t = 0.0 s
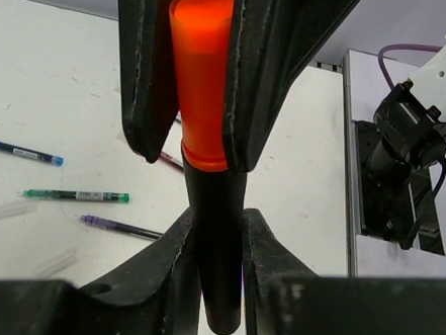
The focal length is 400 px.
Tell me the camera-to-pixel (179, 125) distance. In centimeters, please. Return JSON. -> {"answer_cm": 56.0}
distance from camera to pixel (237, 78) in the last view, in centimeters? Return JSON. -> {"answer_cm": 7.4}
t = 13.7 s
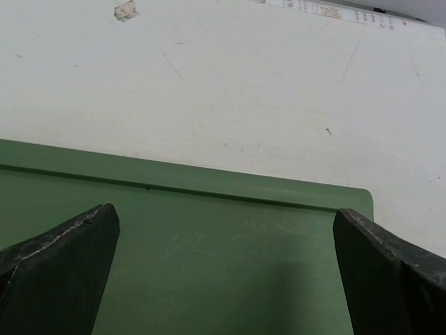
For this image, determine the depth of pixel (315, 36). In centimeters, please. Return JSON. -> {"answer_cm": 50.2}
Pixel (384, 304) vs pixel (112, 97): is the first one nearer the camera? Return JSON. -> {"answer": true}
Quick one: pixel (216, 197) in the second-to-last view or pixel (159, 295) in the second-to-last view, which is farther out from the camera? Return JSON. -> {"answer": "pixel (216, 197) in the second-to-last view"}
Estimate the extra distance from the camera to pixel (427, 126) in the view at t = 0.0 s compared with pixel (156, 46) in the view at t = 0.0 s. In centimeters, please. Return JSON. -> {"answer_cm": 33.7}
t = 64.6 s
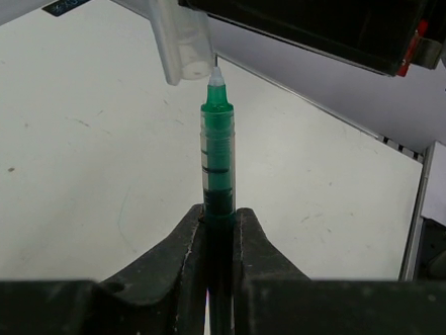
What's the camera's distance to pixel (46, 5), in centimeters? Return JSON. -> {"answer_cm": 69.7}
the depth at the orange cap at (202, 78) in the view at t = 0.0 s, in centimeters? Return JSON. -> {"answer_cm": 7.9}
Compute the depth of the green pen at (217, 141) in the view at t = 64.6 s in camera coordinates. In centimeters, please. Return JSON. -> {"answer_cm": 11.1}
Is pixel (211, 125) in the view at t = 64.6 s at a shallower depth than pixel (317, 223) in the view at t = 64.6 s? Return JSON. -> {"answer": true}
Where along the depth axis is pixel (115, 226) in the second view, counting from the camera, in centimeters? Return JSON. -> {"answer_cm": 15.1}
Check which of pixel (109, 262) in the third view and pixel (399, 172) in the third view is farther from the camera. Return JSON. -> {"answer": "pixel (399, 172) in the third view"}
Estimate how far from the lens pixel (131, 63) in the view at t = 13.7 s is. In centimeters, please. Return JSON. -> {"answer_cm": 42.9}
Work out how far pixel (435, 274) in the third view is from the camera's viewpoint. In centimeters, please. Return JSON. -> {"answer_cm": 48.2}
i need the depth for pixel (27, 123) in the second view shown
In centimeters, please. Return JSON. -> {"answer_cm": 38.1}
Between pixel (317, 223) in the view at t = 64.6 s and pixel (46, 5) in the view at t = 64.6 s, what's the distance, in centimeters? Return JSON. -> {"answer_cm": 58.3}
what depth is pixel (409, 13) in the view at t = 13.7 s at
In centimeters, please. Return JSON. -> {"answer_cm": 57.0}
